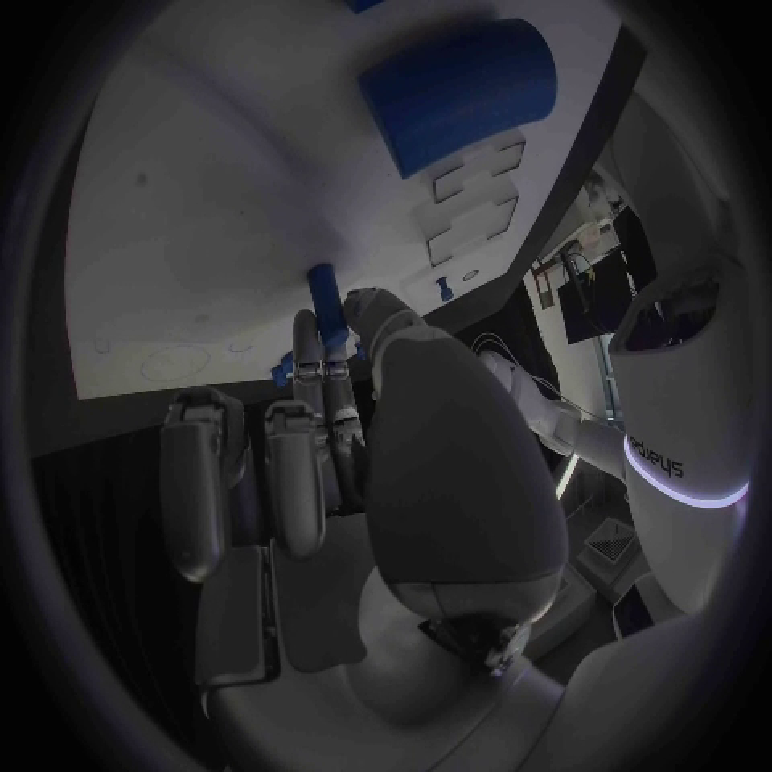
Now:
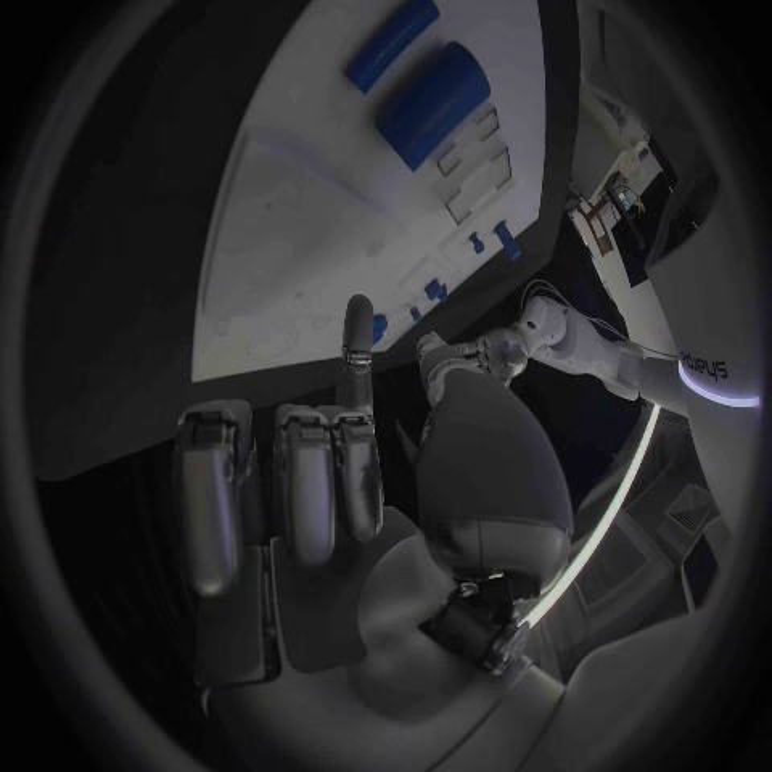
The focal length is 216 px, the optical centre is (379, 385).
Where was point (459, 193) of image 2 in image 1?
[446, 231]
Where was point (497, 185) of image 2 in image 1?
[489, 235]
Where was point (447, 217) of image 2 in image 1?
[422, 253]
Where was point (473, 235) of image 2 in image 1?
[442, 279]
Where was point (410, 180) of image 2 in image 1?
[392, 191]
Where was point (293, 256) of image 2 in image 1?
[198, 262]
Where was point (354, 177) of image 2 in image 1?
[311, 158]
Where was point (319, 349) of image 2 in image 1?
[238, 373]
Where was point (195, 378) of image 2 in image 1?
[80, 394]
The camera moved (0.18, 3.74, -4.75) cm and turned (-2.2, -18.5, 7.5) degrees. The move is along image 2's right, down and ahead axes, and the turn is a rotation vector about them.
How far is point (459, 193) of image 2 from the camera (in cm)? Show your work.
In image 1: (446, 231)
Lens distortion: too large to triangulate
Estimated depth ≈ 14.6 cm
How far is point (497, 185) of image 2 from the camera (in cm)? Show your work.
In image 1: (489, 235)
Lens distortion: too large to triangulate
Estimated depth ≈ 15.1 cm
